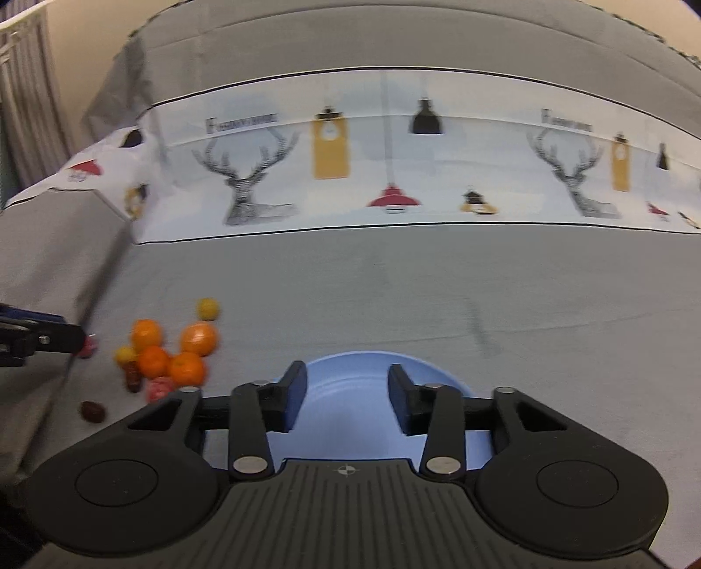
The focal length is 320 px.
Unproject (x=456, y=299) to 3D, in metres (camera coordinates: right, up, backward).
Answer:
(0.122, -0.008, -0.348)

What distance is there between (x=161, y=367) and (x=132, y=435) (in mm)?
266

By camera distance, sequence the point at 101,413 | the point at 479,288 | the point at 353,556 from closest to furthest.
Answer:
the point at 353,556 < the point at 101,413 < the point at 479,288

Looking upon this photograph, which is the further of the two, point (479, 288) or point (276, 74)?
point (276, 74)

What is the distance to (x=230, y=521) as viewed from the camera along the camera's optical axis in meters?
0.04

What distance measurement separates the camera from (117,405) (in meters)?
0.27

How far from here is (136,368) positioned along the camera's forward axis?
282 millimetres

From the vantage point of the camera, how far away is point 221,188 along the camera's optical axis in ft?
1.81

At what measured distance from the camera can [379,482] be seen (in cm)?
5.3

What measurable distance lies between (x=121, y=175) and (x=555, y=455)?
0.62 m

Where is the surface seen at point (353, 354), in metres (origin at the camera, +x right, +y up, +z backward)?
(0.006, -0.053, -0.274)

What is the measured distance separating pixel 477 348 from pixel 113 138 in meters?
0.75

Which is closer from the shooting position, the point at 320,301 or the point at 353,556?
the point at 353,556

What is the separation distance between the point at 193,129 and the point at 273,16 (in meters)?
0.26

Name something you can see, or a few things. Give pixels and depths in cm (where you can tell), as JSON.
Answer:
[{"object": "patterned band", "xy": [394, 166]}, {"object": "dark red oblong fruit", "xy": [93, 412], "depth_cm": 23.7}, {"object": "grey cloth", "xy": [394, 298], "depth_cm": 35.8}]

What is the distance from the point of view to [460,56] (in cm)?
44.4

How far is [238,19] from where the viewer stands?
0.41m

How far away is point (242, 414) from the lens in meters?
0.08
